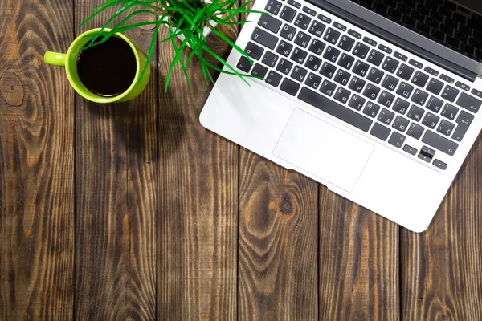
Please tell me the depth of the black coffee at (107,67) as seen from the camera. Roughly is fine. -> ~0.85 m.
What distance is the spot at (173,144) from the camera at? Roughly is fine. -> ~0.91 m.
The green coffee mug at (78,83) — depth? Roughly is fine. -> ~0.84 m.
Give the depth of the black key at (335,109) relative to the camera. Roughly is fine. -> ~0.87 m.
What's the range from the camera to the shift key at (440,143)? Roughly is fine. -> ~0.86 m.
